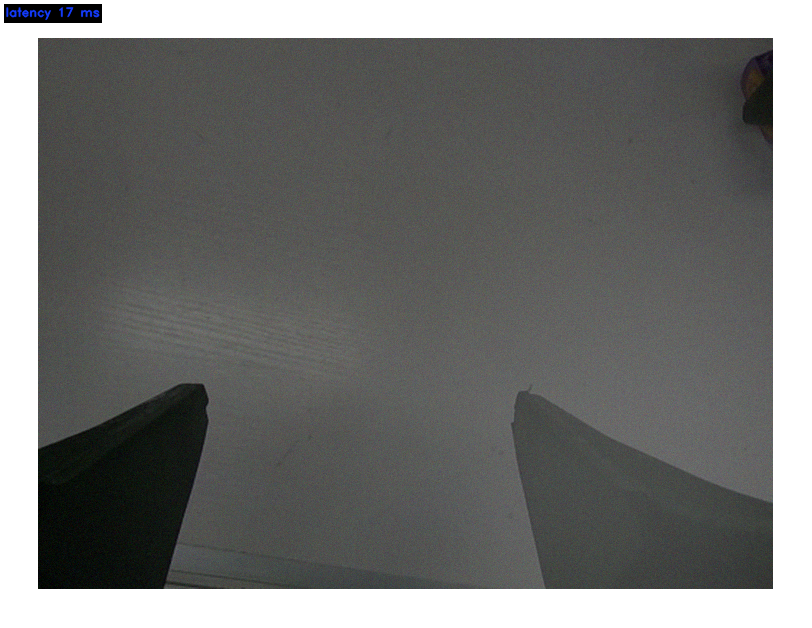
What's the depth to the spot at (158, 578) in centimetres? 11.5
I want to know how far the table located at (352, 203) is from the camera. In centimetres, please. 35.8
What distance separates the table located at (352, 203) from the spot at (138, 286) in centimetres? 14.0
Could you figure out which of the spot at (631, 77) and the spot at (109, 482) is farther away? spot at (631, 77)
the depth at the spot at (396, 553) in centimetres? 33.5
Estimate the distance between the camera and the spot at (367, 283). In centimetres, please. 35.3
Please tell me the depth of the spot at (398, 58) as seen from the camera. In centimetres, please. 37.5
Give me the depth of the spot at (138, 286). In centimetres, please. 33.5
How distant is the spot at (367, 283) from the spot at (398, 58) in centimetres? 14.9
